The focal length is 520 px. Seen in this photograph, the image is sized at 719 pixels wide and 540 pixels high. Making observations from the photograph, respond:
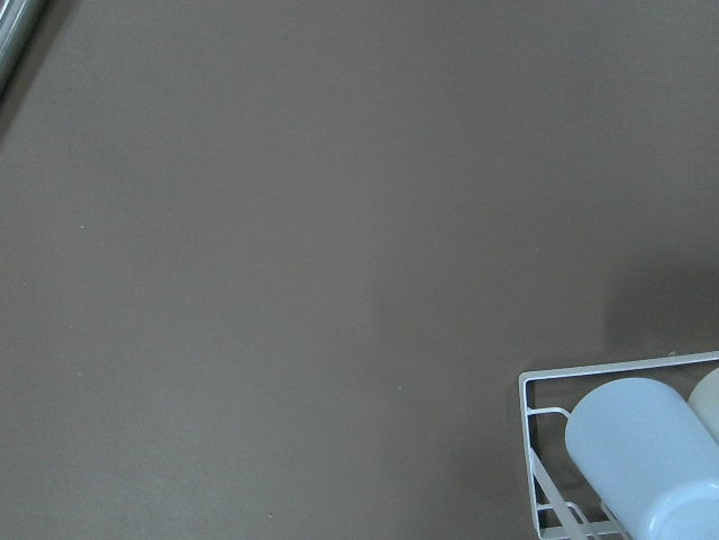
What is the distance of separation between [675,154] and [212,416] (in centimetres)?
40.3

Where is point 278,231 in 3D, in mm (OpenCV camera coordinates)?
(-62, -32, 398)

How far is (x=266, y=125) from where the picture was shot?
38.9 cm

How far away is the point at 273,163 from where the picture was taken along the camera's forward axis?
15.43 inches

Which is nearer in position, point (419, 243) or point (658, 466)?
point (658, 466)

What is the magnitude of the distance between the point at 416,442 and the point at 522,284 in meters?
0.149

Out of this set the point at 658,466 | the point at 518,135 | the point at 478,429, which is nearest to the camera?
the point at 658,466

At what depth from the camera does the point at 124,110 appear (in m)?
0.392

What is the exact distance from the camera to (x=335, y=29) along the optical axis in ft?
1.241

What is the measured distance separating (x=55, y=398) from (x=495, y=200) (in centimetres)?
38.2

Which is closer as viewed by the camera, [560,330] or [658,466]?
[658,466]

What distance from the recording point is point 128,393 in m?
0.419

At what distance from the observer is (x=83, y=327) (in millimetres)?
414

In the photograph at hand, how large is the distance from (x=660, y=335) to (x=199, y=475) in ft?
1.238

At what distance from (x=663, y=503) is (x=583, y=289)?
0.577ft

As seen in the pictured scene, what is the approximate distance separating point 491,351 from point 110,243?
0.306 metres

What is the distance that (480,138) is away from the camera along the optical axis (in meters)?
0.383

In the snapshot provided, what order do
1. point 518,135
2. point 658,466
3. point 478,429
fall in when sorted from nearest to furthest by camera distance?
1. point 658,466
2. point 518,135
3. point 478,429

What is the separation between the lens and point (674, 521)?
0.246 m

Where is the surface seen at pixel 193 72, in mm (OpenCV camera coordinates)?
(-123, -148, 386)

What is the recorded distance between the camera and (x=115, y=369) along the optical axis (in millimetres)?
417

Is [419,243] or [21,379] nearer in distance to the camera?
[419,243]

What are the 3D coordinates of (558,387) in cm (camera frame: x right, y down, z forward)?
(15.3, 8.8, 40.3)
